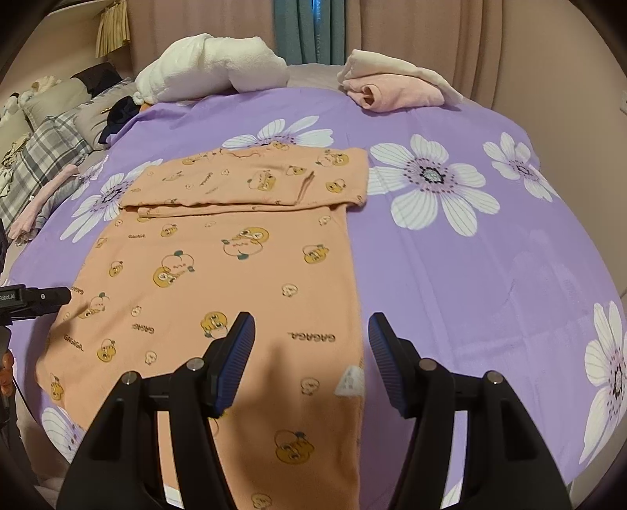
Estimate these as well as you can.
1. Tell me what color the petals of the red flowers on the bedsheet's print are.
The flowers aren't red; their petals are white.
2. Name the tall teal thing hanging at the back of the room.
A teal curtain
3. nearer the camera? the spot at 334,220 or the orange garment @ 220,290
The orange garment @ 220,290
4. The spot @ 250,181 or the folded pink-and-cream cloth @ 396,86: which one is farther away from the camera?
The folded pink-and-cream cloth
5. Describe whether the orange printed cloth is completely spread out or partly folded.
It is partly folded, with its far end folded over.
